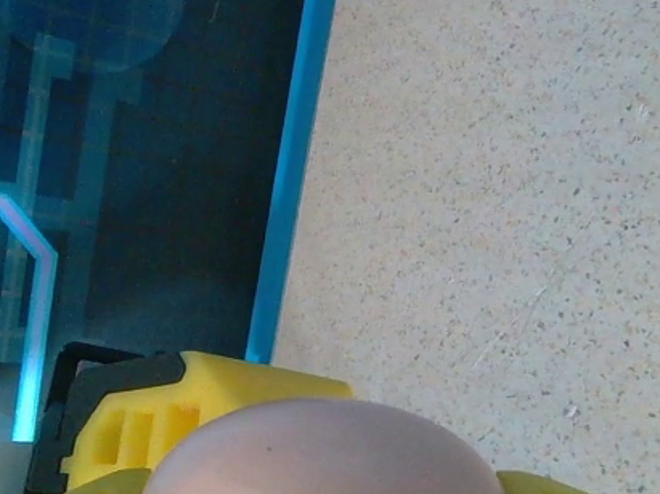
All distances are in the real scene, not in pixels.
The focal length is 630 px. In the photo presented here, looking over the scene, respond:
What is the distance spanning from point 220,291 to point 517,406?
1.272 ft

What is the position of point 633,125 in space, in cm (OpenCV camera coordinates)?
(15.4, -6.1, 32.4)

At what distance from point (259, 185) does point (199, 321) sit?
15.9 cm

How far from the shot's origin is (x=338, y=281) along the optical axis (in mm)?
535

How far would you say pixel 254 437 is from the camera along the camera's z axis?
79mm

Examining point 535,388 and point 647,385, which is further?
point 535,388

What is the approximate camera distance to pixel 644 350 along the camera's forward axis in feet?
0.986

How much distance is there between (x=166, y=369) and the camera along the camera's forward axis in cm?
11.5

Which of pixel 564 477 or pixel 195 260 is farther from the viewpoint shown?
pixel 195 260

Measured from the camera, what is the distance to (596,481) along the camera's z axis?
12.21 inches

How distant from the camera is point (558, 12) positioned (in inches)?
14.83

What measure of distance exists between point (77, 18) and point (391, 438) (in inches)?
23.32

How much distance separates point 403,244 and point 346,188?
100mm

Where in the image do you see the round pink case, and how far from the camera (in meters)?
(323, 488), 0.074 meters

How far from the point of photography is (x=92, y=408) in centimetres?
12.5

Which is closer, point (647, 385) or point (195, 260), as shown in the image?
point (647, 385)

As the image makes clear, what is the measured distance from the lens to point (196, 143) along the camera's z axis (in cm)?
64.1

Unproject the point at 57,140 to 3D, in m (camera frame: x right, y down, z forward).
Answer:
(-0.249, -0.097, 0.573)
